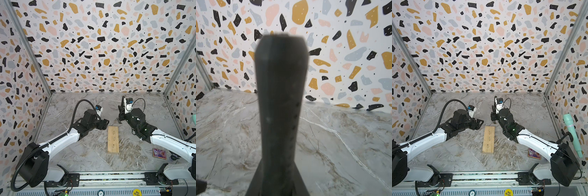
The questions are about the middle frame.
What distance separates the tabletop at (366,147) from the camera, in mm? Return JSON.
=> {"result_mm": 398}
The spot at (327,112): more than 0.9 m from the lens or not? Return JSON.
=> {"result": false}
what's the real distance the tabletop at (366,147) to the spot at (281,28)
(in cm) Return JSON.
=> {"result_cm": 47}
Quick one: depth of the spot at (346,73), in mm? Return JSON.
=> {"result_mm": 479}
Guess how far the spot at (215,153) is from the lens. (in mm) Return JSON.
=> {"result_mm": 367}
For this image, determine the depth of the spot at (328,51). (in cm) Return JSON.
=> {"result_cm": 45}
